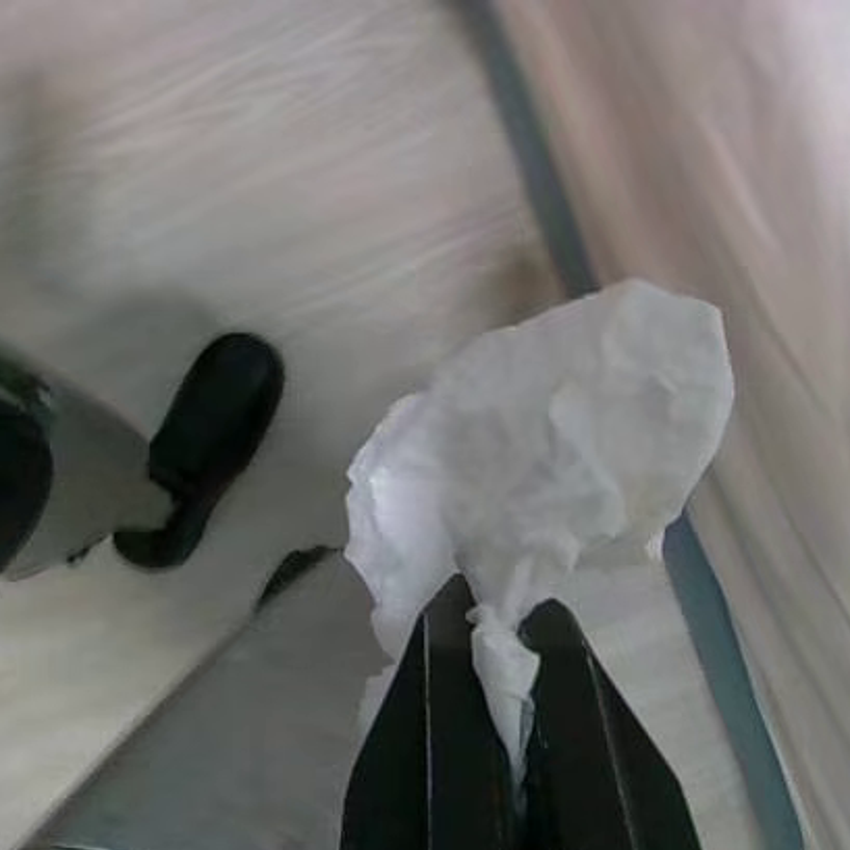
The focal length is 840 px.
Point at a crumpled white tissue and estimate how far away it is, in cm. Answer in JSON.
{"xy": [551, 447], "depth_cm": 9.6}
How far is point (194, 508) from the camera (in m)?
0.585
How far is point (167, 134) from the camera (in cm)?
62.4
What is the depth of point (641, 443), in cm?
9.5
